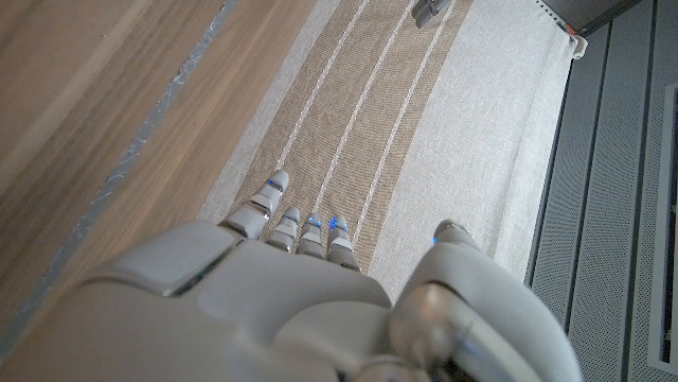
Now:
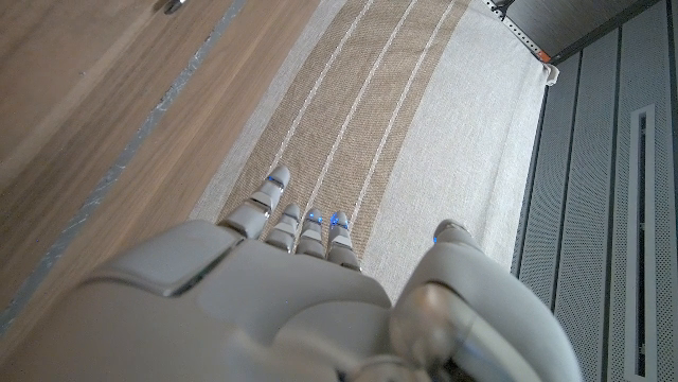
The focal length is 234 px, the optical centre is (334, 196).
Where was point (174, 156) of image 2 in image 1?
[191, 134]
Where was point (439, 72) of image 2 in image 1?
[456, 47]
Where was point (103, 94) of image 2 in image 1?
[123, 61]
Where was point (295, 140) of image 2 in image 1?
[308, 121]
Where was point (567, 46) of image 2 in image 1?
[595, 17]
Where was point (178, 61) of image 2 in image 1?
[194, 30]
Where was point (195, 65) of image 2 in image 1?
[210, 36]
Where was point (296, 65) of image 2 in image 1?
[307, 43]
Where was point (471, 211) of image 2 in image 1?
[490, 192]
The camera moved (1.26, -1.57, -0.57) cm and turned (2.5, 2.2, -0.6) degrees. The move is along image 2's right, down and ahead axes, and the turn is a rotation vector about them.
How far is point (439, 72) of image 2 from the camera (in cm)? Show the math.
Same point in image 1: (456, 47)
Lens distortion: small, but non-square pixels can throw off triangulation
Depth ≈ 71.0 cm
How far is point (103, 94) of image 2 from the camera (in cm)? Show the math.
Same point in image 1: (123, 61)
Lens distortion: small, but non-square pixels can throw off triangulation
Depth ≈ 17.9 cm
